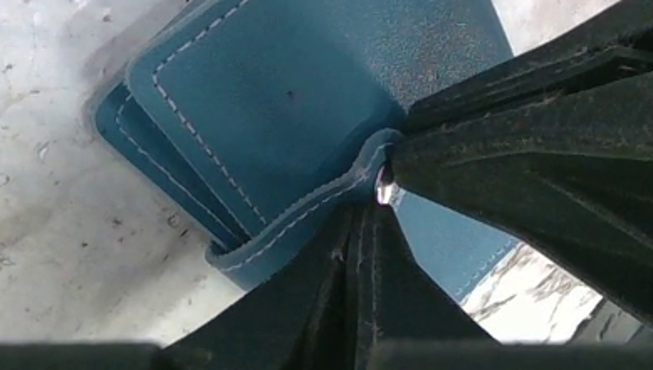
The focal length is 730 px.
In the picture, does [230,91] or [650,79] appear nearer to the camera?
[650,79]

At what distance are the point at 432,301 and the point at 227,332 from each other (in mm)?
26

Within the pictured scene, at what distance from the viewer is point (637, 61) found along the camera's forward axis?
0.332 ft

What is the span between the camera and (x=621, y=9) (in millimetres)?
106

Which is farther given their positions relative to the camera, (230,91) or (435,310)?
(230,91)

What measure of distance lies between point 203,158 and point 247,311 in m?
0.044

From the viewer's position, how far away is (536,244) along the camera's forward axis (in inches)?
5.33

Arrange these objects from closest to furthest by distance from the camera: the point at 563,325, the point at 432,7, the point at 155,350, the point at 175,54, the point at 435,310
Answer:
1. the point at 155,350
2. the point at 435,310
3. the point at 175,54
4. the point at 432,7
5. the point at 563,325

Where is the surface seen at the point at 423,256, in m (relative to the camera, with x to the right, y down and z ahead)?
(0.023, 0.017, 0.171)

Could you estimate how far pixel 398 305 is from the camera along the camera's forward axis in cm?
9.1

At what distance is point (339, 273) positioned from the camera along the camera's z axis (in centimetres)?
10.8

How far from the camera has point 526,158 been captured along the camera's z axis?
0.389ft

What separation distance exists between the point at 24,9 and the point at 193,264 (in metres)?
0.063

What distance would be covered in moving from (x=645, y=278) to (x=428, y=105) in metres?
0.050

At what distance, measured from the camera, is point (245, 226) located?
0.459 ft

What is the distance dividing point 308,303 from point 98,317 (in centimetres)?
7.0

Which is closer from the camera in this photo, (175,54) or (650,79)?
(650,79)

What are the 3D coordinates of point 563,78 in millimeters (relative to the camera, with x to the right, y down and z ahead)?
(37, -17, 110)

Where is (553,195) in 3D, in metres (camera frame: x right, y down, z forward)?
(0.039, 0.002, 0.123)

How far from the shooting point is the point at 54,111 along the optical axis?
127 millimetres

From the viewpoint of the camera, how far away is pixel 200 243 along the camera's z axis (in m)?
0.155

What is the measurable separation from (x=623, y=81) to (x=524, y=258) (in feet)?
0.452

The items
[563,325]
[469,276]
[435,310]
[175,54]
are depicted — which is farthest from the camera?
[563,325]
